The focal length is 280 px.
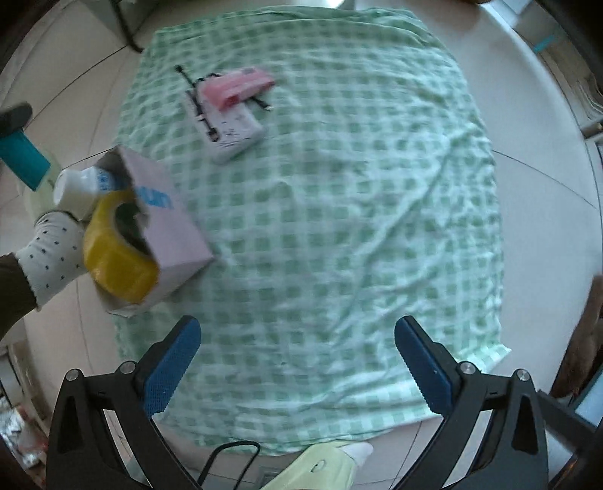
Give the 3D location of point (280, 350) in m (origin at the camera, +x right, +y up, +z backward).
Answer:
(-0.028, -0.126, -0.340)

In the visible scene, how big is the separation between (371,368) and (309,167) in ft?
0.96

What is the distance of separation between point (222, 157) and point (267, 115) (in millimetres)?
81

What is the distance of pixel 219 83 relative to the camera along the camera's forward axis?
0.26 metres

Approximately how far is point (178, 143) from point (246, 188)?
0.13 metres

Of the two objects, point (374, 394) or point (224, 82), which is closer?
point (224, 82)

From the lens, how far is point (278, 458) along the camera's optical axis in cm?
35.9

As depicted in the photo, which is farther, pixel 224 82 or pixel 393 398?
pixel 393 398

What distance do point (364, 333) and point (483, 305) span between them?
0.20 m

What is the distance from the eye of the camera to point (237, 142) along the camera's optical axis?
0.29 metres

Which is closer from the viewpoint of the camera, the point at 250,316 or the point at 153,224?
the point at 153,224

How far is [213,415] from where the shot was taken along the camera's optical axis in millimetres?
360

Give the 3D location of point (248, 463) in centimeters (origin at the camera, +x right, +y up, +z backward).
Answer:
(-10.1, -39.3, -36.4)

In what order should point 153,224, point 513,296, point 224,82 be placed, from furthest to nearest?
point 513,296 > point 224,82 > point 153,224

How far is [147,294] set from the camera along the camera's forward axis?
0.22m

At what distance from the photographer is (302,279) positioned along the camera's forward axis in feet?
1.07

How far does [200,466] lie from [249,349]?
356 millimetres

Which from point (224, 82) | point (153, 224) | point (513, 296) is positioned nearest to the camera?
point (153, 224)

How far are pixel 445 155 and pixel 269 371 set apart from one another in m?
0.40

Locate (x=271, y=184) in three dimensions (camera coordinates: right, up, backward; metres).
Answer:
(-0.037, 0.095, -0.309)

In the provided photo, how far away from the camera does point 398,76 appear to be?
0.898 ft

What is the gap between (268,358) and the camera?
0.34 m

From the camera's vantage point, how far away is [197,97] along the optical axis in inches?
11.03
